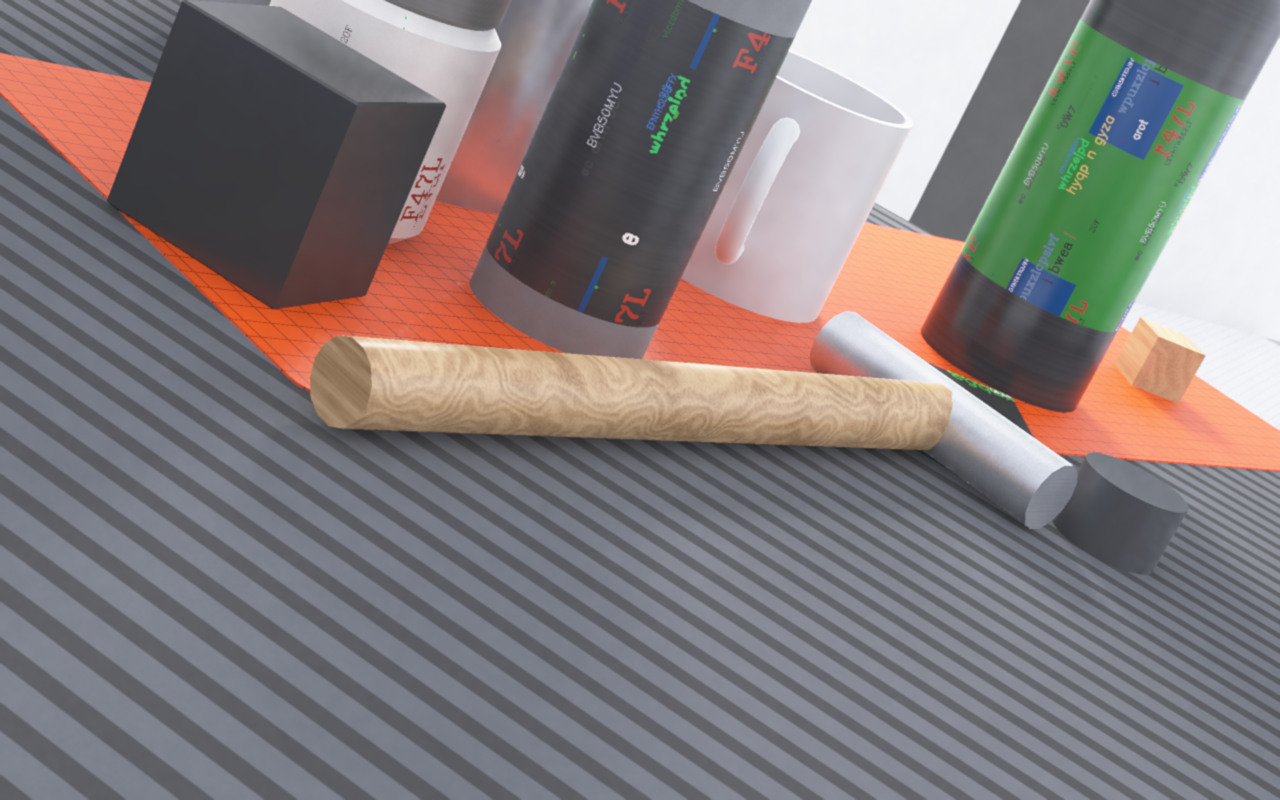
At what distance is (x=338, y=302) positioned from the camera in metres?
0.679

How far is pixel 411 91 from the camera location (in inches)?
26.21

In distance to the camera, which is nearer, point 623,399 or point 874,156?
point 623,399

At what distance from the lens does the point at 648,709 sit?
0.520 meters

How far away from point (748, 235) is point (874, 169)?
5.7 cm

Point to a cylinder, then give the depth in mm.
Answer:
(1121, 514), 774 mm

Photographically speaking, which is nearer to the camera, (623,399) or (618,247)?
(623,399)

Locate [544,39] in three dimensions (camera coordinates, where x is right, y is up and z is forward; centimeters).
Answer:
(-3.5, 13.3, 80.9)

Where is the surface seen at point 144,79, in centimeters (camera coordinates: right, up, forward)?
(-18.2, 11.8, 80.6)

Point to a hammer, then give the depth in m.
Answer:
(698,404), 0.678 m

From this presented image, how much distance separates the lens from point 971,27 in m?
4.270

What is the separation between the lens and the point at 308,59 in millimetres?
647

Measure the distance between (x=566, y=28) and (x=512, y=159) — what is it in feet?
0.179

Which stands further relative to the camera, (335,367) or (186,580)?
(335,367)

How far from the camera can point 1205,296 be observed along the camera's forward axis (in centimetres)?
507.6

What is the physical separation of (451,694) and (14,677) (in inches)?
4.08

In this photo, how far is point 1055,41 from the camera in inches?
118.71

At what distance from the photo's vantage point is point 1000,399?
914 millimetres

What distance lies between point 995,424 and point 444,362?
0.256 metres
